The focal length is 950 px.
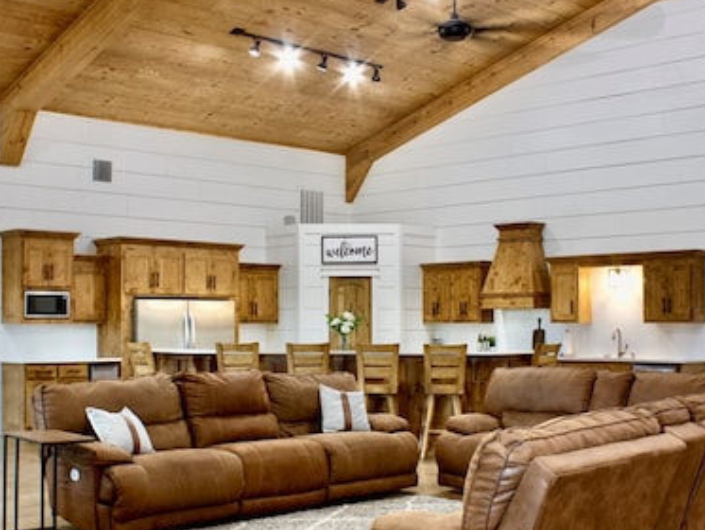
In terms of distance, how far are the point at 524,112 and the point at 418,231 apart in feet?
6.95

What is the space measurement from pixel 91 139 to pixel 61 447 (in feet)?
21.2

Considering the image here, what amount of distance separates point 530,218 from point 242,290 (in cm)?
387

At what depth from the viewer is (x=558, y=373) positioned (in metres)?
6.68

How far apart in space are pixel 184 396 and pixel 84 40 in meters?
4.43

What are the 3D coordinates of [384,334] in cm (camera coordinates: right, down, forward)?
(42, 91, 1248)

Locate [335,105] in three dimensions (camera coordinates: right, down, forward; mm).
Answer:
(-217, -2059, 12322)

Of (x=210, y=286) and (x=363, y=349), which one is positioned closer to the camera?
(x=363, y=349)

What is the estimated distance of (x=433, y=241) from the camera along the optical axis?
42.1ft

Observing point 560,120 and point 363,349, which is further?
point 560,120

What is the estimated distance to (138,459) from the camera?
544 cm

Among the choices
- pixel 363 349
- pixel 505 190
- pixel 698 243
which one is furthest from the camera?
pixel 505 190

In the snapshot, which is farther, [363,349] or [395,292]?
[395,292]

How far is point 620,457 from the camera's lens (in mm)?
3294

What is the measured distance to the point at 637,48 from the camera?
35.4ft

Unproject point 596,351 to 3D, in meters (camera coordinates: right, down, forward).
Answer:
(2.87, 1.01, 11.13)

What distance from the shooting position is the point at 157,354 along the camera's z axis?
1046 cm

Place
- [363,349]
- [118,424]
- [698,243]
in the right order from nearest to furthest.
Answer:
[118,424], [363,349], [698,243]

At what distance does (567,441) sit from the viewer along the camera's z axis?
10.8 ft

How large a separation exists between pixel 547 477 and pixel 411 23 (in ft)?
26.9

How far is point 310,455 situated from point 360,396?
91 cm

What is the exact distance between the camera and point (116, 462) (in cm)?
531

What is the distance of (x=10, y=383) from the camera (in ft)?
33.9
